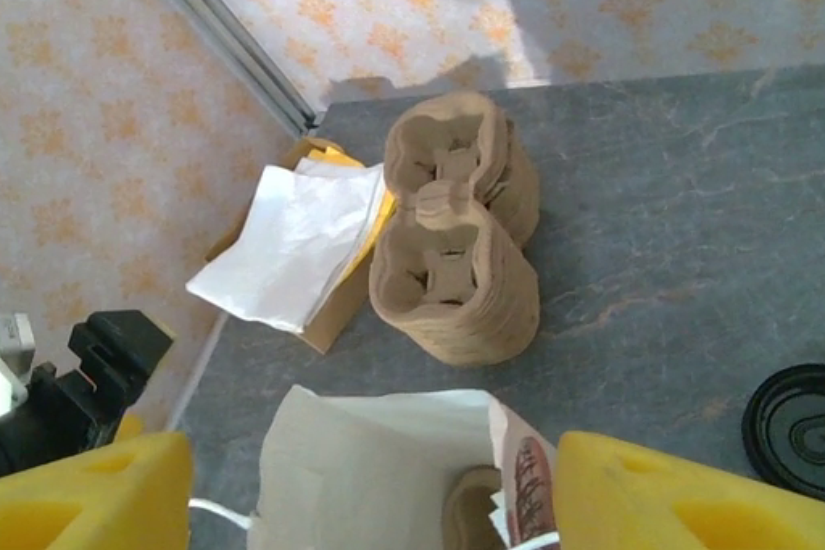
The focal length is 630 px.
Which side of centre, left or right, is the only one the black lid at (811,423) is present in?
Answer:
Right
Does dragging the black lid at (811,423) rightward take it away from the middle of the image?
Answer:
Yes
